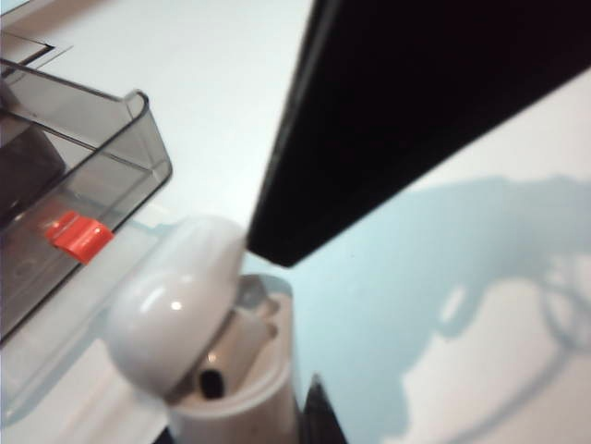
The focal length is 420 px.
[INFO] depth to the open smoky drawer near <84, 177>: 166mm
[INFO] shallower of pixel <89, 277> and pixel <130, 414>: Pixel <130, 414>
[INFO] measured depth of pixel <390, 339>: 204mm
